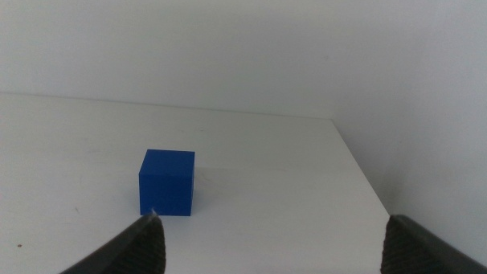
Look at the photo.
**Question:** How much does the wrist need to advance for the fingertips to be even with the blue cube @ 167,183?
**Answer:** about 8.9 in

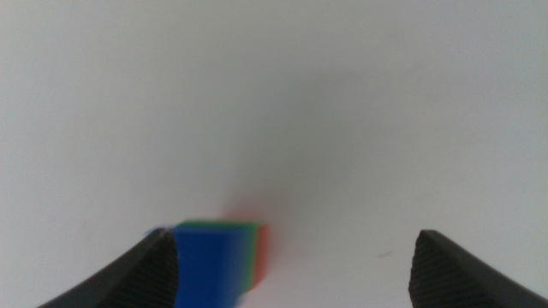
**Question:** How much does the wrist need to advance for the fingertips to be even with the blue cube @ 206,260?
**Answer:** about 3.9 in

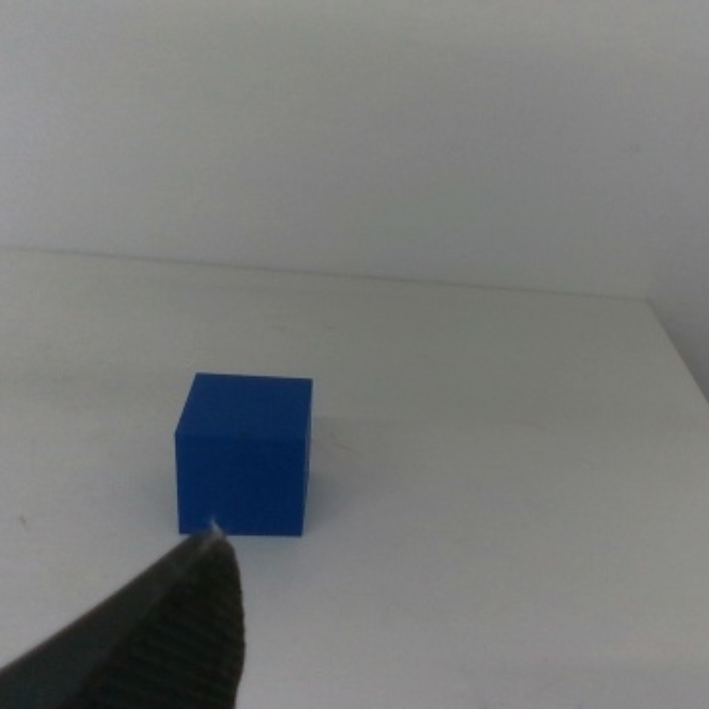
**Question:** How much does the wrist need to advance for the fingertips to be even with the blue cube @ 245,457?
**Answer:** about 8.9 in

